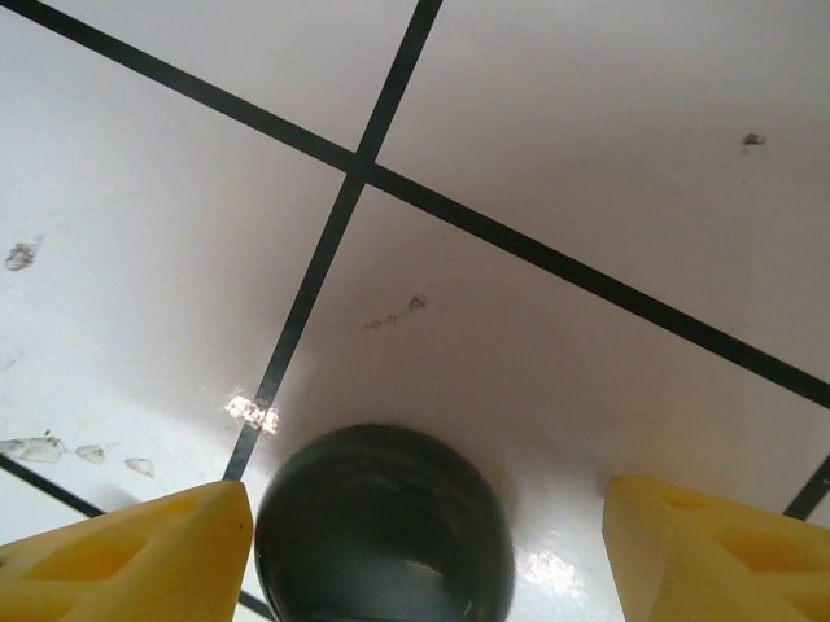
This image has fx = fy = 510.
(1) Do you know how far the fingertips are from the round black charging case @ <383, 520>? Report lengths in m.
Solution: 0.011 m
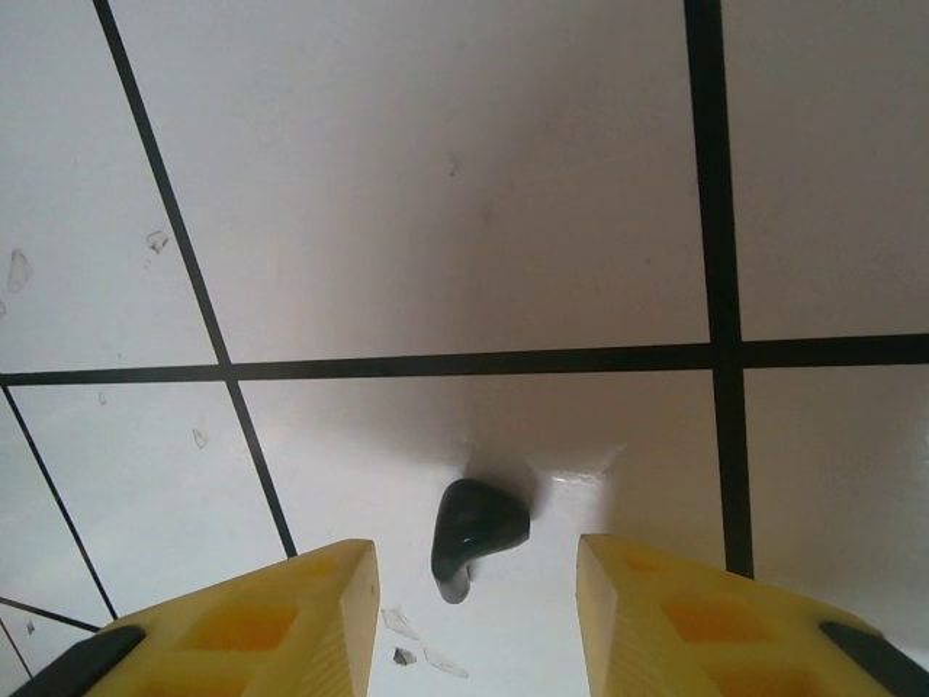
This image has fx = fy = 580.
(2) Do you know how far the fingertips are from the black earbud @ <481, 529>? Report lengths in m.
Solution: 0.007 m
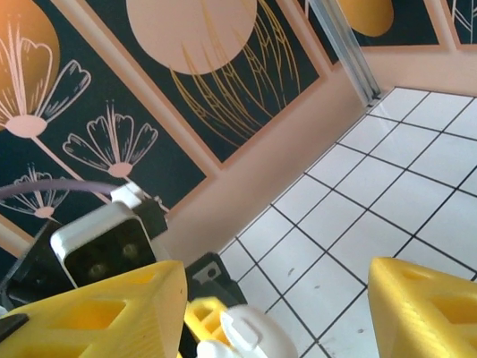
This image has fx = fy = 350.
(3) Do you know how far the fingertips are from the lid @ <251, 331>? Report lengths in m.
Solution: 0.061 m
